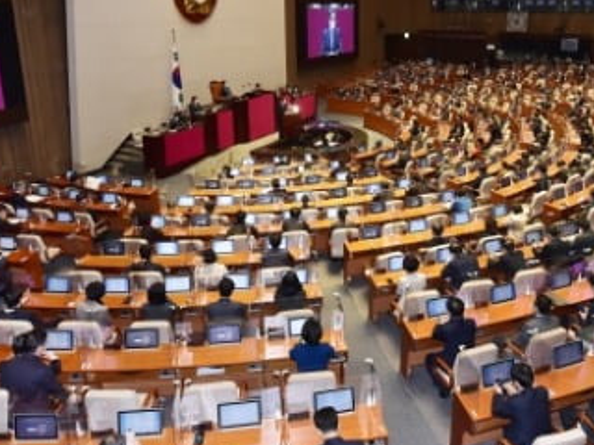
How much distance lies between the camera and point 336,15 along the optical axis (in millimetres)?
36690

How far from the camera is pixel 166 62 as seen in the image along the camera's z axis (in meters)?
25.1

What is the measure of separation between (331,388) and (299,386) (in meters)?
0.32

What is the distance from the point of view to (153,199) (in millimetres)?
17198

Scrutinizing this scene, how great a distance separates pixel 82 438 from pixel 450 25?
4126 cm

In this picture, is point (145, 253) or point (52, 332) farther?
point (145, 253)

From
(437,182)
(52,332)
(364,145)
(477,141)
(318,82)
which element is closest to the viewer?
(52,332)

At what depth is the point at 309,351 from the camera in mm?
7681

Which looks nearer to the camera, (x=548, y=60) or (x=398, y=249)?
(x=398, y=249)

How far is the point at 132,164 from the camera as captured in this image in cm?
2310

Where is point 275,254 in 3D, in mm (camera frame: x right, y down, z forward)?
(-353, 553, 11429)

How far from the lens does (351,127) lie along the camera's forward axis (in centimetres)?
3032

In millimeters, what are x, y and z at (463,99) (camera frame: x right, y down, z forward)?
(7780, -5777, 29900)

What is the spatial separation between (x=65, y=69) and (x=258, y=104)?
7.80m

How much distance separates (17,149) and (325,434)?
17.5 metres

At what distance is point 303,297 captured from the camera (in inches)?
378

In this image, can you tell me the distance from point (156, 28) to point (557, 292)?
19108 mm

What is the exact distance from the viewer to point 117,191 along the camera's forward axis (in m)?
17.3

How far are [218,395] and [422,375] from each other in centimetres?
349

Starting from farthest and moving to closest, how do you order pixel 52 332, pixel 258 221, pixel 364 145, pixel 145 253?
pixel 364 145 → pixel 258 221 → pixel 145 253 → pixel 52 332

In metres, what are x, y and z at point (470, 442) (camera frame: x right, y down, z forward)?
(1.97, 2.49, 7.41)

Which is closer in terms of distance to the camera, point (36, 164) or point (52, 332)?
point (52, 332)

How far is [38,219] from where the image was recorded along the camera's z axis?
14925 mm
